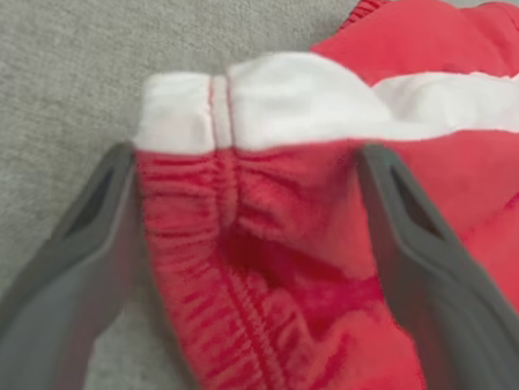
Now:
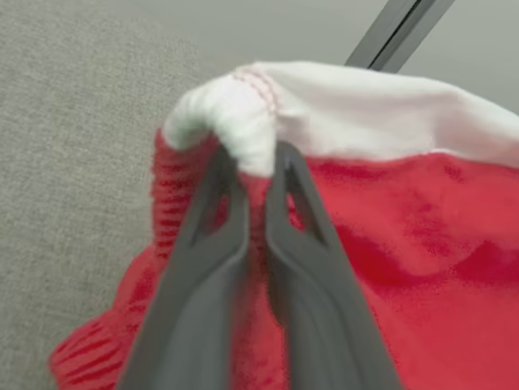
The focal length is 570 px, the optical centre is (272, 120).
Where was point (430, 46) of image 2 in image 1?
out of view
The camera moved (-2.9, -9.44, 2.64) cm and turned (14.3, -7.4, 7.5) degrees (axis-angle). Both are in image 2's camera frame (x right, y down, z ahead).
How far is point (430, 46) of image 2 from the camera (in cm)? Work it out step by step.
In image 1: out of view, so can't triangulate
Estimated depth ~ 65.8 cm
